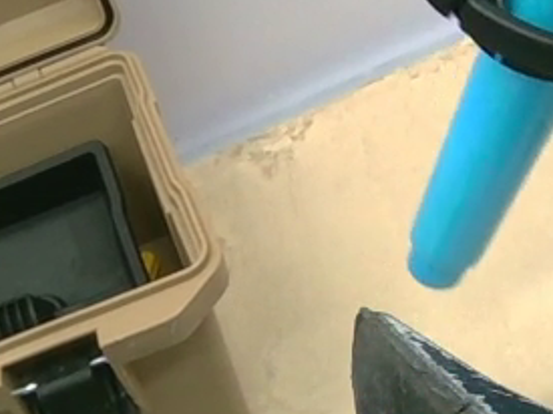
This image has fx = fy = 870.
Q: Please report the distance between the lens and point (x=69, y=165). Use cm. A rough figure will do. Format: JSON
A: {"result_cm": 59}
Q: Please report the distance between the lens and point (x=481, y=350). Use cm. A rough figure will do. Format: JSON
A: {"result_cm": 57}
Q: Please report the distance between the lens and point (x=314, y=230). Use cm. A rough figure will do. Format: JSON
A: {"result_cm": 67}
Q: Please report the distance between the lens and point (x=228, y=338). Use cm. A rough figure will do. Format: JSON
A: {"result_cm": 61}
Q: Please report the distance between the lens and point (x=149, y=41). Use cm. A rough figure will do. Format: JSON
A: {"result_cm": 69}
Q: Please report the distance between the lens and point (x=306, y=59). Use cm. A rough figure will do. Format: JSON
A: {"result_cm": 77}
